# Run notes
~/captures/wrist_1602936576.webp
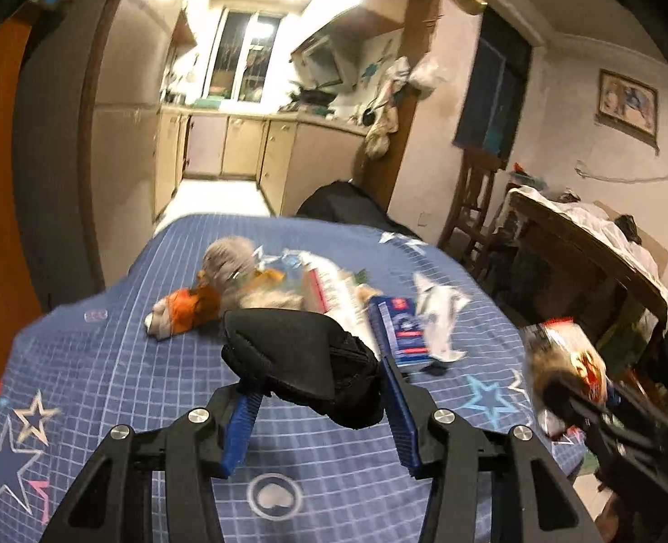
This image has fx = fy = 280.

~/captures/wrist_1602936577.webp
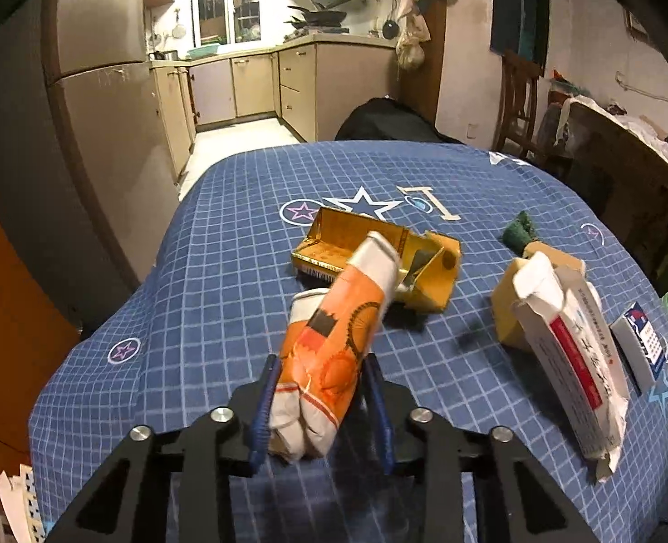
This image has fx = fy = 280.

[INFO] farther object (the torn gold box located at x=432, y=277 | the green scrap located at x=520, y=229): the green scrap
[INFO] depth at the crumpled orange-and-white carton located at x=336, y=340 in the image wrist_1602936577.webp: 10 cm
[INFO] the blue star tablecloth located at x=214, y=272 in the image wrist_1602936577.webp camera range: 18 cm
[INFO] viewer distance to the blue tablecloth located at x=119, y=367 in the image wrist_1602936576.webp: 19 cm
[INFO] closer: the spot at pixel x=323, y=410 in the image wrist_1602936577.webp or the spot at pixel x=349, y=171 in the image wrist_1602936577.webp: the spot at pixel x=323, y=410 in the image wrist_1602936577.webp
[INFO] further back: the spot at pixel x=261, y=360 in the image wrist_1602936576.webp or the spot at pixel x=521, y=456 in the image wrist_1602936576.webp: the spot at pixel x=261, y=360 in the image wrist_1602936576.webp
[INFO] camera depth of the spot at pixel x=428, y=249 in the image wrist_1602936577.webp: 15 cm
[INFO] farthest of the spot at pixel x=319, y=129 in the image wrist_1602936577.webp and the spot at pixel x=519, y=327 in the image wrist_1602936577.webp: the spot at pixel x=319, y=129 in the image wrist_1602936577.webp
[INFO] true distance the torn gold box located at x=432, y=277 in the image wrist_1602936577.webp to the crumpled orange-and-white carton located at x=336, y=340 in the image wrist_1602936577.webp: 7 cm
